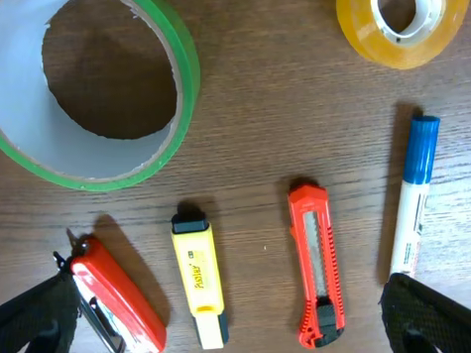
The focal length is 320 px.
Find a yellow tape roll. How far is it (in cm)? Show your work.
Position in the image: (383, 46)
Edge pixels: (343, 32), (457, 32)
Apparent size = 457 - 343 = 114 px
Actual size ~ 5.2 cm
Depth = focal length * actual size / apparent size = 320 * 5.2 / 114 = 14.6 cm
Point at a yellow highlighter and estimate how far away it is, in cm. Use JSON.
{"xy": [197, 284], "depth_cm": 21.8}
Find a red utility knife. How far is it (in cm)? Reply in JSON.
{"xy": [319, 264], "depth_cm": 22.3}
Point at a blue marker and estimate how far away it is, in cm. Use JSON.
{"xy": [412, 210], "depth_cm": 19.7}
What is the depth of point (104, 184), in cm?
14.4
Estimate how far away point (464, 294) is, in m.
0.25
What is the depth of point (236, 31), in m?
0.16
